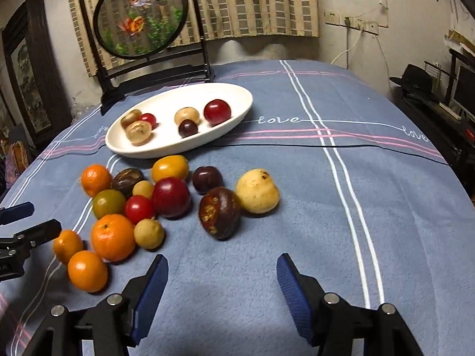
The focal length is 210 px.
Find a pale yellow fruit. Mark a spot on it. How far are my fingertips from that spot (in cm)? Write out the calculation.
Where the fingertips would meet: pixel (225, 262), depth ≈ 12.9 cm
Pale yellow fruit: pixel (257, 191), depth ≈ 16.8 cm
Ahead = object depth - fingertip depth = 16.8 - 12.9 = 3.9 cm
Right of the fingertips ≈ 2.6 cm
Down from the fingertips ≈ -4.7 cm
Straight-line distance = √(ahead² + right² + down²) = √(3.9² + 2.6² + (-4.7)²) = 6.6 cm
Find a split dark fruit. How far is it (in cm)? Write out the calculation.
Pixel: (220, 212)
Edge pixels: (209, 190), (231, 236)
Span in pixels = √((231 - 209)² + (236 - 190)²) = 51 px
True span ≈ 4.2 cm
Depth = focal length · true span / span in pixels = 210 · 4.2 / 51 = 17.3 cm
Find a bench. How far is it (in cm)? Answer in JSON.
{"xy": [345, 221], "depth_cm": 16.4}
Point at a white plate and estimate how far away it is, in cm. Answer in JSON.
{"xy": [236, 119], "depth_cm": 25.7}
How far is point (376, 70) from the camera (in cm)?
78.4
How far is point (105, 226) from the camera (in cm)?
16.1
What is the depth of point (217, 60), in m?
0.989
